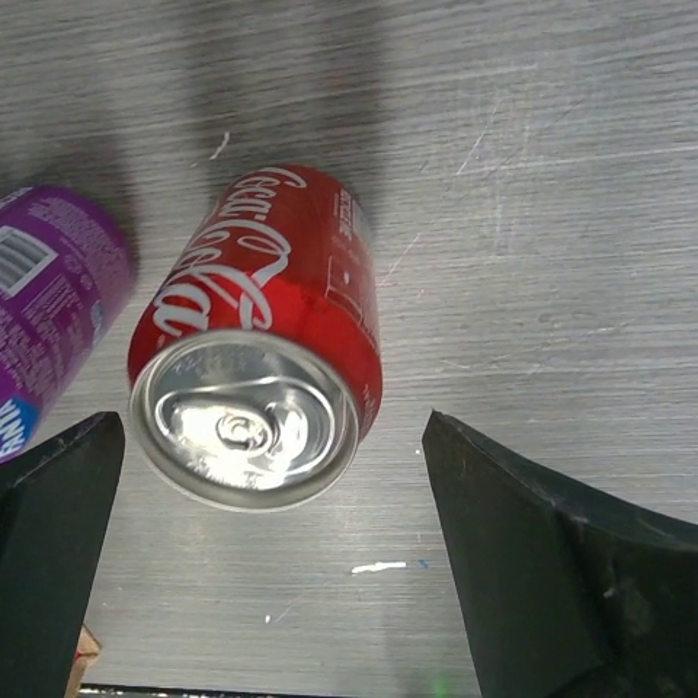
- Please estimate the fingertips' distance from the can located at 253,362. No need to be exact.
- 3 centimetres
